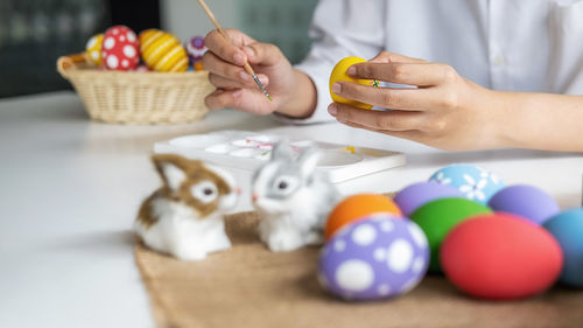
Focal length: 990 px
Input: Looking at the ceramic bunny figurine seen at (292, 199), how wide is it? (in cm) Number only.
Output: 4.8
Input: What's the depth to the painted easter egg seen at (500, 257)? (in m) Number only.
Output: 0.487
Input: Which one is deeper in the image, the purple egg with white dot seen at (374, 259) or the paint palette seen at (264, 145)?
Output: paint palette
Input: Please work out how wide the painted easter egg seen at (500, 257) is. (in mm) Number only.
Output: 42
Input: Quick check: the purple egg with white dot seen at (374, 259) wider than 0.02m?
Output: Yep
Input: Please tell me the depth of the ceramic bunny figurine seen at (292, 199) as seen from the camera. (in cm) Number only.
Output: 55.3
